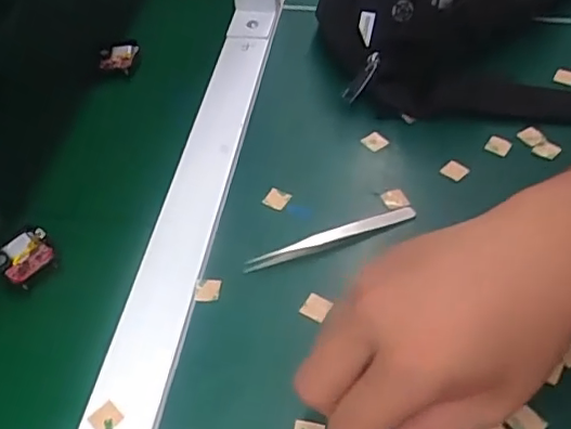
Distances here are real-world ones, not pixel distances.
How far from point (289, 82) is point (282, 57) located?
4.1 cm

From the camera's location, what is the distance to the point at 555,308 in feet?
0.844

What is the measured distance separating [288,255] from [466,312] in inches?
6.16

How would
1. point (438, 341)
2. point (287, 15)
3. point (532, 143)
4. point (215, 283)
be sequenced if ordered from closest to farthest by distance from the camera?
point (438, 341) < point (215, 283) < point (532, 143) < point (287, 15)

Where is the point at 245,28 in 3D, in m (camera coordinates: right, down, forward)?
(-0.037, -0.171, 0.560)

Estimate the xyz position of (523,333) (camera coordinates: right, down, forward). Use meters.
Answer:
(0.097, 0.048, 0.255)

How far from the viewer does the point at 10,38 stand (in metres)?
1.349

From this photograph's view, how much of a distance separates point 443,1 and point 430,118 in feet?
0.285

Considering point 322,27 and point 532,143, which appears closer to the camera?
point 532,143

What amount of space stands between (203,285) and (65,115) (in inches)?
49.91

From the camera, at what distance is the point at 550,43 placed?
0.520m

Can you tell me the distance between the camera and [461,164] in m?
0.441

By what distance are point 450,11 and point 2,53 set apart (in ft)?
4.016

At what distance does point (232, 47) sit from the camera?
0.549 metres

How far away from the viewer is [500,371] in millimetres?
249

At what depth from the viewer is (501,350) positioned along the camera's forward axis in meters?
0.250

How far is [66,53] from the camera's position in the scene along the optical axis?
1.379 meters

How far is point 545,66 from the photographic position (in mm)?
504

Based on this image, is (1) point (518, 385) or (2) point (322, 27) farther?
(2) point (322, 27)

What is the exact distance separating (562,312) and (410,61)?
27.1 cm

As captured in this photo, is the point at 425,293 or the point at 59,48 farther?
the point at 59,48

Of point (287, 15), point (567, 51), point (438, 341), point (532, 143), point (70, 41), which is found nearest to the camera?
point (438, 341)

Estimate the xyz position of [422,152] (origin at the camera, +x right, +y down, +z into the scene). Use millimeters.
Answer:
(101, -46, 457)
